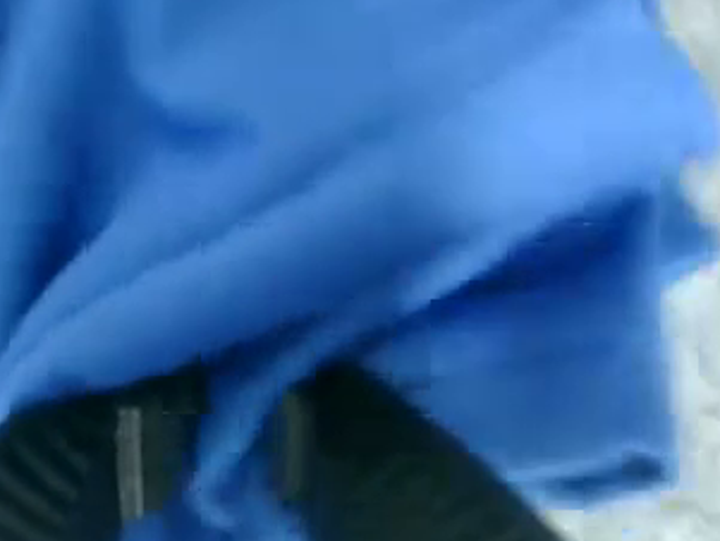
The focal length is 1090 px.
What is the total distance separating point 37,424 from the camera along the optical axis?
4.46 inches

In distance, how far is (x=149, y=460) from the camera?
4.81 inches

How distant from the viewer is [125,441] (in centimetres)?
11.9

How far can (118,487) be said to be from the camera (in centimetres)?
12.0

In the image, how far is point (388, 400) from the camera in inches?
4.73

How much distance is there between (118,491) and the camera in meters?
0.12

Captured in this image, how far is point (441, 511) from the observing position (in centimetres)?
10.3

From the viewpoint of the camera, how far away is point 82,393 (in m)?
0.12
